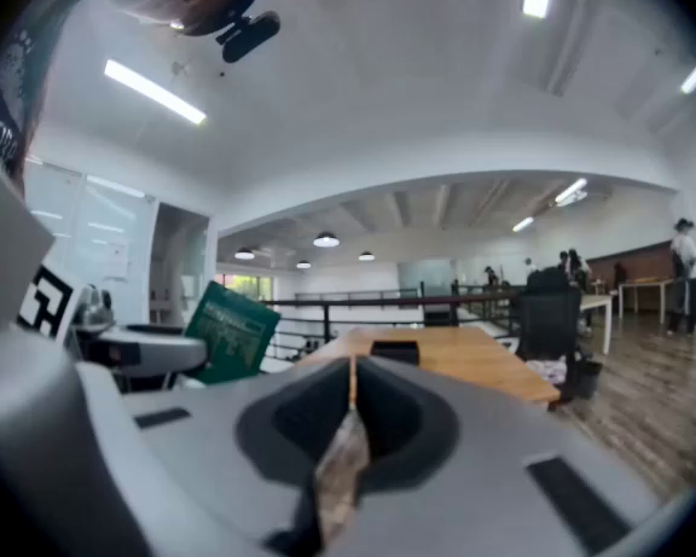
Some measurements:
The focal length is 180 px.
[request] The spot at (x=215, y=353) and the spot at (x=237, y=262): which of them is farther from the lens?
(A) the spot at (x=237, y=262)
(B) the spot at (x=215, y=353)
[reply] (A) the spot at (x=237, y=262)
[request] So which is further, the spot at (x=218, y=193) or the green packet at (x=230, y=331)?
(A) the spot at (x=218, y=193)
(B) the green packet at (x=230, y=331)
[reply] (A) the spot at (x=218, y=193)
[request] What's the camera's distance to the spot at (x=278, y=247)?
(A) 11.3 feet
(B) 6.4 feet
(C) 19.8 feet
[reply] (C) 19.8 feet
